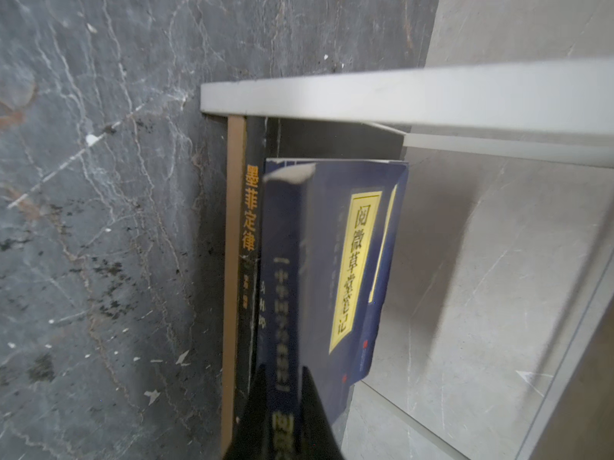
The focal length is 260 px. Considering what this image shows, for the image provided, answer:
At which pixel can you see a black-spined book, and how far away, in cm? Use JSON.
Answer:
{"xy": [250, 222], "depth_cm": 11.8}

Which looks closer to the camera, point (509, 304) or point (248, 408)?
point (248, 408)

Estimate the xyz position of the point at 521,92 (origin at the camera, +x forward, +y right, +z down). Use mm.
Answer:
(56, 42, -26)

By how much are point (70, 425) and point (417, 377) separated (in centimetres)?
46.2

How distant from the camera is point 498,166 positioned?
0.345 metres

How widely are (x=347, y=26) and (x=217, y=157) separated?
0.152m

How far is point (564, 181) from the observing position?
1.033 feet

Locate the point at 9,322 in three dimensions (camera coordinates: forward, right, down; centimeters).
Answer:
(9.0, -11.6, 3.4)

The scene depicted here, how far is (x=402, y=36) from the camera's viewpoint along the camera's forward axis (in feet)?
0.931

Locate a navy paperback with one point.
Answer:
(324, 246)

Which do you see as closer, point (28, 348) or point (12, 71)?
point (12, 71)

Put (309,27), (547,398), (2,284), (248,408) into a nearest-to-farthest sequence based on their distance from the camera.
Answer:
(248,408), (2,284), (309,27), (547,398)

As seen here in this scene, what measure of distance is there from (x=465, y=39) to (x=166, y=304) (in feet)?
1.408

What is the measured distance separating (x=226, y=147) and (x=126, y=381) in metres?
0.135

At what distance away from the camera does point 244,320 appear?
0.432 ft

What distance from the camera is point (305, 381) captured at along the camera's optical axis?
0.262 feet

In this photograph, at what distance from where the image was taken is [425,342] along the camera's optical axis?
1.403 feet

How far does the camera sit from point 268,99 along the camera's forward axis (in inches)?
3.77

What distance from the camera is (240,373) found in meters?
0.142
